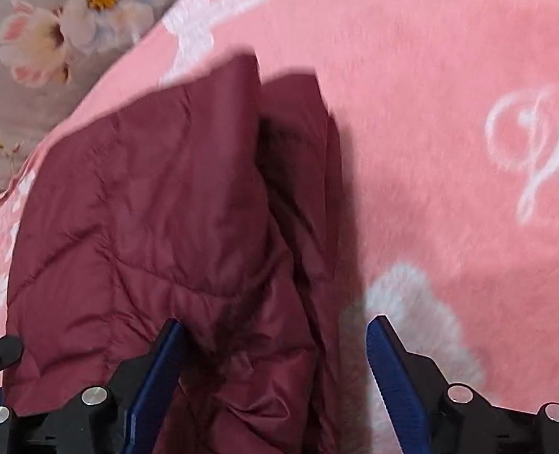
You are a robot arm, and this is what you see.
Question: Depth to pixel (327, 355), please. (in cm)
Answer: 11.8 cm

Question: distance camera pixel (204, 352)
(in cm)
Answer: 11.3 cm

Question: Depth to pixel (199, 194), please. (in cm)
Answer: 11.9 cm

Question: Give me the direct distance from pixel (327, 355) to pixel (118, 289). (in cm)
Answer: 8.4 cm

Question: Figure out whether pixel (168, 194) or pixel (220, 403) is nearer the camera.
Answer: pixel (220, 403)

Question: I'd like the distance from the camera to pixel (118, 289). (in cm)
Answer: 12.9 cm

